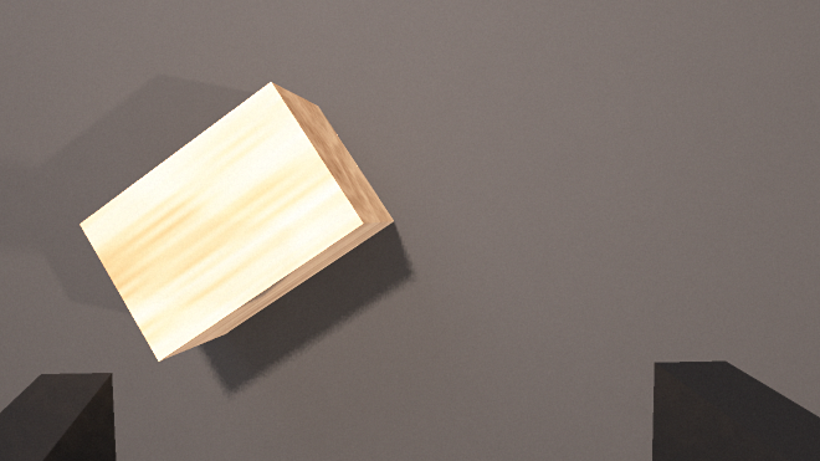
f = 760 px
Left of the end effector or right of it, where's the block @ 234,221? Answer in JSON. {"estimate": "left"}
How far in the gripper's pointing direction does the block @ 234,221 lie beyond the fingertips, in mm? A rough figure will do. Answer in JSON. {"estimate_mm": 110}
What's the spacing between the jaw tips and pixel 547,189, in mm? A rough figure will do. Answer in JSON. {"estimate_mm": 157}
